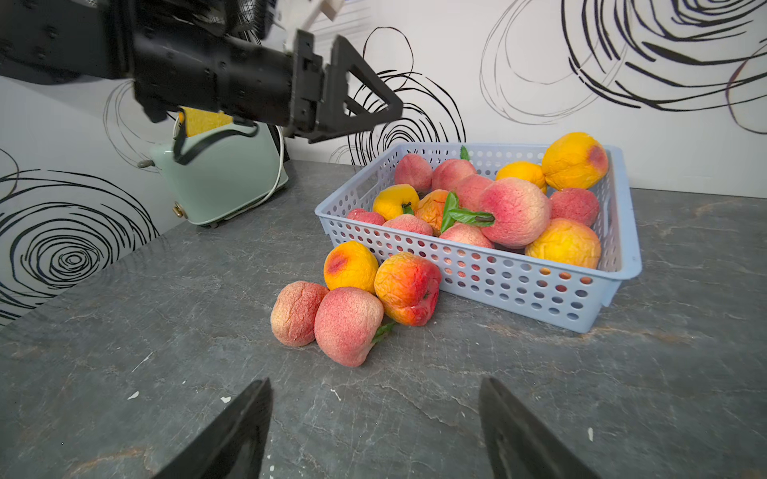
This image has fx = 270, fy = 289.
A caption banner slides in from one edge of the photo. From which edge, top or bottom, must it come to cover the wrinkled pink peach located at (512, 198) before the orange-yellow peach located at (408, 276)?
top

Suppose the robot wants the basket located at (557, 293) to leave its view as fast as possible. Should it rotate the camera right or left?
left

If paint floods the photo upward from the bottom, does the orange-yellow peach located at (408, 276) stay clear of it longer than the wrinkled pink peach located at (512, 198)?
no

